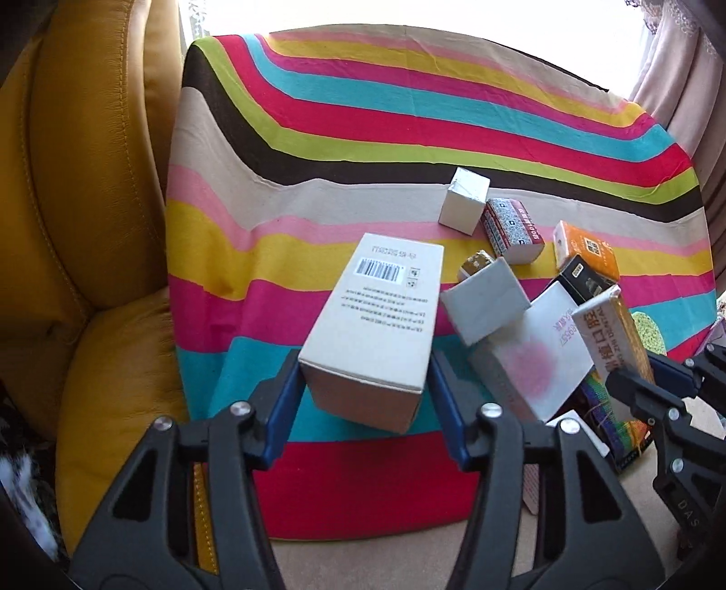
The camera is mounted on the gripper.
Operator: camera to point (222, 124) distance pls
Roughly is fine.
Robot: Approximately 18 cm
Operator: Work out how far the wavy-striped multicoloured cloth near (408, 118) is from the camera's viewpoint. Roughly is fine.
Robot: Approximately 34 cm
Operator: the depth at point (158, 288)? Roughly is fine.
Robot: Approximately 19 cm
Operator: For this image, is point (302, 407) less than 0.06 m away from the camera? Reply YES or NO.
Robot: NO
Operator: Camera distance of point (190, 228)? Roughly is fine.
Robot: Approximately 15 cm
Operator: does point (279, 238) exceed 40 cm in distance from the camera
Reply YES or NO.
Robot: NO
